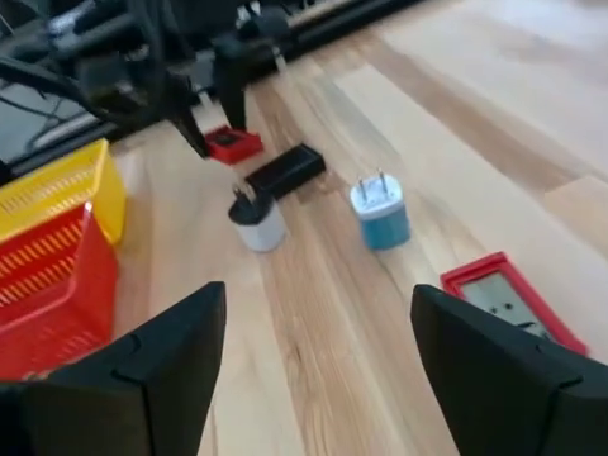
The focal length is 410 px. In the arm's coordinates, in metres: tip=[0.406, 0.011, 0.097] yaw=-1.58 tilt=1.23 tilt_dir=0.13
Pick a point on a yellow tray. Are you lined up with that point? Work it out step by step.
Yellow tray: at (80, 179)
Going straight down, the gripper lands at: (399, 454)
Offset right in the image ≈ -0.266 m
Offset up in the image ≈ 0.288 m
Image right, in the arm's axes = (cos(yaw), sin(yaw)) = (cos(-1.58), sin(-1.58)) = (-0.009, -1.000)
Image up, in the arm's axes = (-sin(yaw), cos(yaw)) = (1.000, -0.009)
Move = offset right × image right + offset up × image up = -0.266 × (-0.009, -1.000) + 0.288 × (1.000, -0.009) = (0.290, 0.263) m
Goal = tip + move = (0.406, 0.011) + (0.290, 0.263) = (0.696, 0.274) m
Length of the move = √(0.290² + 0.263²) = 0.391 m
Lined up (within 0.02 m)? 0.391 ≥ 0.02, so no
